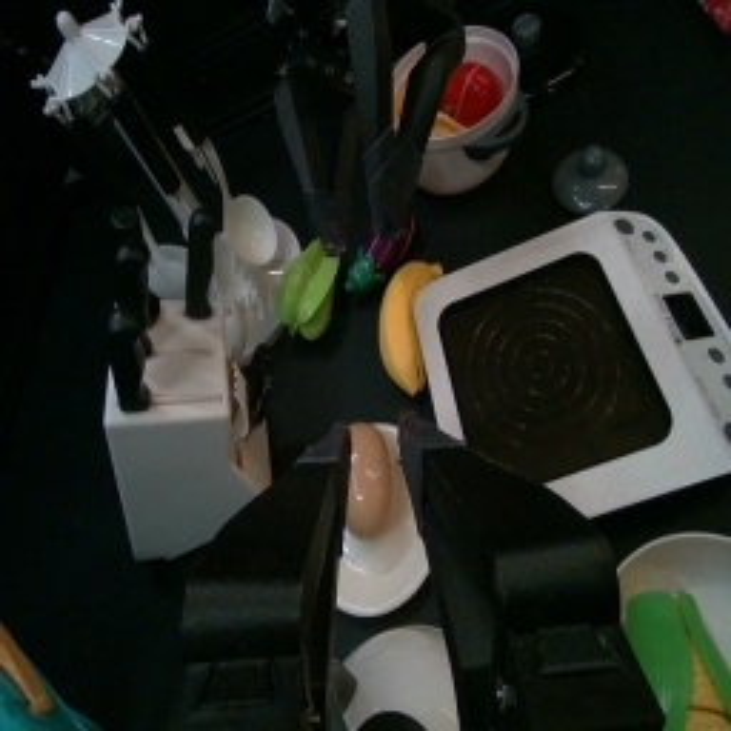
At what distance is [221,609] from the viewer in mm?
70

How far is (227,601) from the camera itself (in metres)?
0.07

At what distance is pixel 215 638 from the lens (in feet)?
0.23

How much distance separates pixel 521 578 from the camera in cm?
7.2

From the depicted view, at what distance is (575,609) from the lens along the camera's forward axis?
0.07 meters

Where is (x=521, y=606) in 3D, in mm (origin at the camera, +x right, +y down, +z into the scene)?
(25, 28, 71)

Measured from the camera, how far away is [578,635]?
0.07m

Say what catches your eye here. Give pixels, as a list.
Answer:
- egg (372, 486)
- white knife block (169, 429)
- white scale (561, 344)

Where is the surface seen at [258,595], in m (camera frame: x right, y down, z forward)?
(-0.017, 0.027, 0.071)

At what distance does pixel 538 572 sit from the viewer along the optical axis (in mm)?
72

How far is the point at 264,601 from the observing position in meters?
0.07
